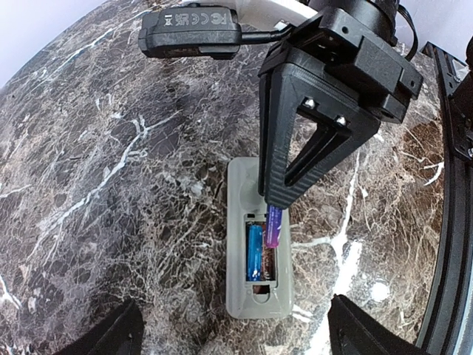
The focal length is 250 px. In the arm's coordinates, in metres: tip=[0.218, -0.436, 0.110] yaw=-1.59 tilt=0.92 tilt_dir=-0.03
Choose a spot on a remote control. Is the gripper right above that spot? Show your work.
Remote control: pixel (260, 292)
Spot straight below the gripper: (234, 310)
Offset right in the picture ≈ 0.019 m
Offset up in the picture ≈ 0.011 m
Picture right, in the arm's axes = (cos(yaw), sin(yaw)) = (cos(-1.59), sin(-1.59)) = (-0.019, -1.000)
Picture up, in the arm's axes = (-sin(yaw), cos(yaw)) = (1.000, -0.019)
Move = offset right * picture right + offset up * picture up = 0.019 * (-0.019, -1.000) + 0.011 * (1.000, -0.019) = (0.011, -0.019) m
Target = tip + move = (0.218, -0.436) + (0.011, -0.019) = (0.229, -0.455) m
Distance to move = sqrt(0.011^2 + (-0.019)^2) = 0.022 m
Lined up (within 0.02 m)? 0.022 >= 0.02, so no
